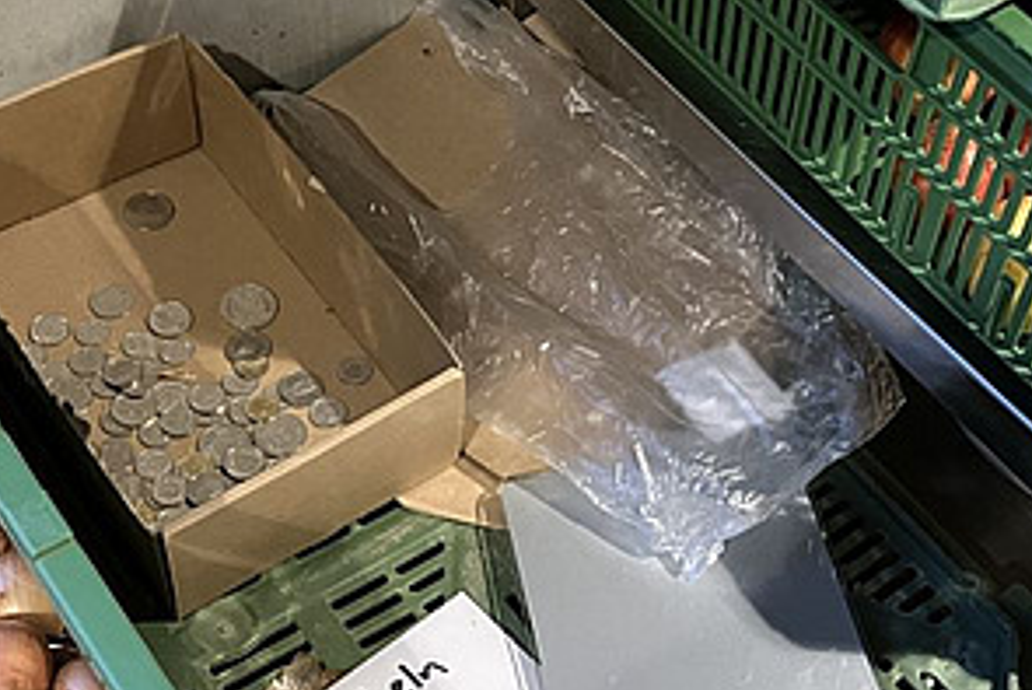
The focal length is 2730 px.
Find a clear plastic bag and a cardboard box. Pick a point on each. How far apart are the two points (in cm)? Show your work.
Clear plastic bag: at (613, 302), depth ≈ 157.0 cm
Cardboard box: at (215, 243), depth ≈ 155.3 cm
Difference in the image plane ≈ 22.8 cm
Depth difference = 157.0 − 155.3 = 1.7 cm
Total distance = √(difference in the image plane² + depth difference²) = √(22.8² + 1.7²) = 22.9 cm
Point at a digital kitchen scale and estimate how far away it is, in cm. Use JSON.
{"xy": [697, 677], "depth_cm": 140.0}
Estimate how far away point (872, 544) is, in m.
1.476
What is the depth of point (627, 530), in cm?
144.6
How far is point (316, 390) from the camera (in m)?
1.490
